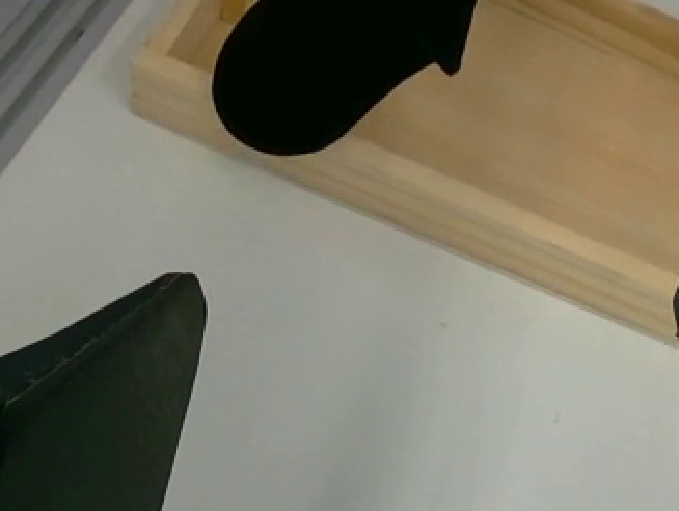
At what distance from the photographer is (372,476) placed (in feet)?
1.447

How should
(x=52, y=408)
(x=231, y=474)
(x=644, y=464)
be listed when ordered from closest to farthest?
(x=52, y=408), (x=231, y=474), (x=644, y=464)

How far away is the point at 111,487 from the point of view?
0.117 metres

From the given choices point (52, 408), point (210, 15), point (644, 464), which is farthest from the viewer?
point (210, 15)

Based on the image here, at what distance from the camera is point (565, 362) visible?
1.609ft

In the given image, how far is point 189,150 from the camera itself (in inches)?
20.00

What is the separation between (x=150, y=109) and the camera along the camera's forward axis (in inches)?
19.66

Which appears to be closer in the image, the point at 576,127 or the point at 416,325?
the point at 416,325

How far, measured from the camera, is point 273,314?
471 millimetres

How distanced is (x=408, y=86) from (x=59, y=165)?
0.230 metres

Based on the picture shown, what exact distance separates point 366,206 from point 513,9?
223 millimetres

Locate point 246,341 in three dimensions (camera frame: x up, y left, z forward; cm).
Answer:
(-4.7, 5.0, 46.2)

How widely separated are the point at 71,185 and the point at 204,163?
7.7 centimetres

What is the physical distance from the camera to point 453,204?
0.469m

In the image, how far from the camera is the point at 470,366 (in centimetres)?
47.8

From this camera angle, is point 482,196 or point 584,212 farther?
point 584,212

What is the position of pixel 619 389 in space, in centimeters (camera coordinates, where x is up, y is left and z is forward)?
(-8.2, -17.2, 48.9)

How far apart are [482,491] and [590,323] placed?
0.131 metres

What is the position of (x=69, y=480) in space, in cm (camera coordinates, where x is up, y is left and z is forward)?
(-2.7, 3.3, 10.5)

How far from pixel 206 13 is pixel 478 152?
199mm

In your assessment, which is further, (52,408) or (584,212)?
(584,212)

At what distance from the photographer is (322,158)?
47.9cm

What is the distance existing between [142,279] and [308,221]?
4.03 inches
